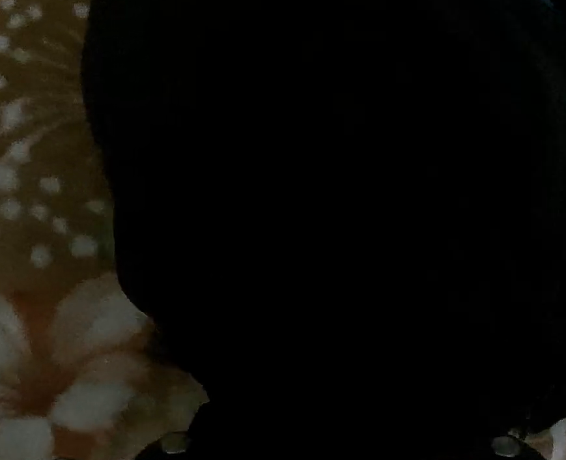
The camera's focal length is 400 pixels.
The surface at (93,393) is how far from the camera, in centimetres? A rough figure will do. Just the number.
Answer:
10
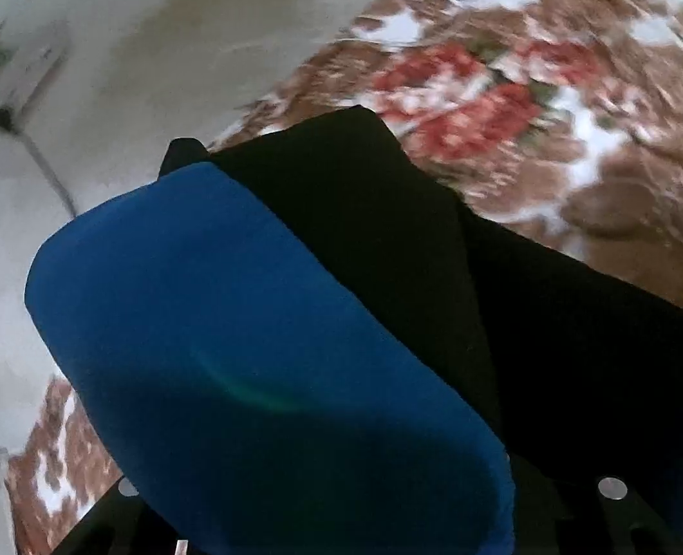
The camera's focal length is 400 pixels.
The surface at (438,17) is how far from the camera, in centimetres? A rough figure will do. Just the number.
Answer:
55
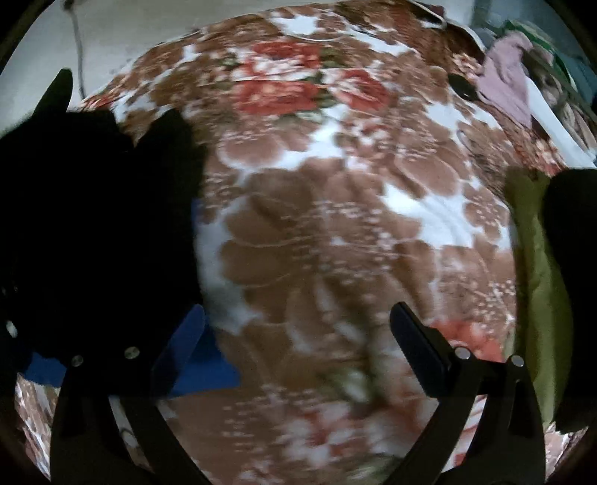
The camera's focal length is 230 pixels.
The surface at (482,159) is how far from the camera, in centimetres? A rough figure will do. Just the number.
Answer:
26
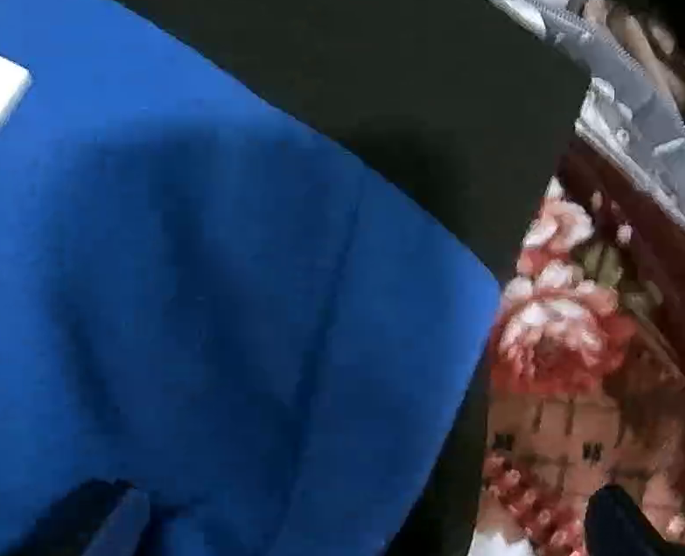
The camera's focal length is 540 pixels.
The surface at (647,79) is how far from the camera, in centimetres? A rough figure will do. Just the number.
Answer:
37
